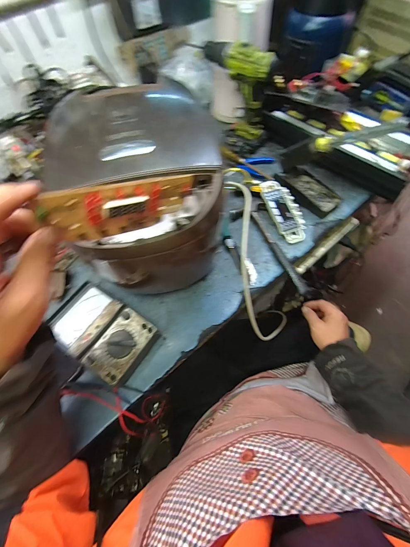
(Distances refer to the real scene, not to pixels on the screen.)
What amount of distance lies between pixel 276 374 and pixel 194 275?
0.353 meters

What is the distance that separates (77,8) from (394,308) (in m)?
1.664

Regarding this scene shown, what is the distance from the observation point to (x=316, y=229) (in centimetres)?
55.0

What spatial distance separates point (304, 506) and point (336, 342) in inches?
15.14

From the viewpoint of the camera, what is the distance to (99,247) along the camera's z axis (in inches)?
11.32

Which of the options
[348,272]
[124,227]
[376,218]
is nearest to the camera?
[124,227]

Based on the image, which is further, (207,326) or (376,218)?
(376,218)

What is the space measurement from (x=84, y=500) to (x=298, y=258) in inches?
20.96

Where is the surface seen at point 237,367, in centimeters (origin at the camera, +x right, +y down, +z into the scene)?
(8.0, 23.2, 60.2)

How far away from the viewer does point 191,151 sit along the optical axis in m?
0.329

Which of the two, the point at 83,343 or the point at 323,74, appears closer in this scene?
the point at 83,343

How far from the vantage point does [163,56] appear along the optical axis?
0.787 m

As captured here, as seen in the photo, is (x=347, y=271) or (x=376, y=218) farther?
(x=347, y=271)

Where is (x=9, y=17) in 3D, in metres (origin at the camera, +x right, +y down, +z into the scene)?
(-0.460, -0.603, 0.575)

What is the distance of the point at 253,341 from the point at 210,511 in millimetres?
470

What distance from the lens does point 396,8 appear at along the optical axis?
74.8cm

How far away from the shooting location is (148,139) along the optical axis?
1.062 ft

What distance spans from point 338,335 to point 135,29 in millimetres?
972

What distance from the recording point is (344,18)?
65.9 centimetres

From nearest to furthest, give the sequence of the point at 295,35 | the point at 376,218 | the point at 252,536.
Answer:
the point at 252,536 → the point at 295,35 → the point at 376,218

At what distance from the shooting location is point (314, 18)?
0.674 meters

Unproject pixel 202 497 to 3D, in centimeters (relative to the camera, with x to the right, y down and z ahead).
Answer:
(-0.2, 19.4, 21.2)

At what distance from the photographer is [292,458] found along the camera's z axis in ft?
0.724
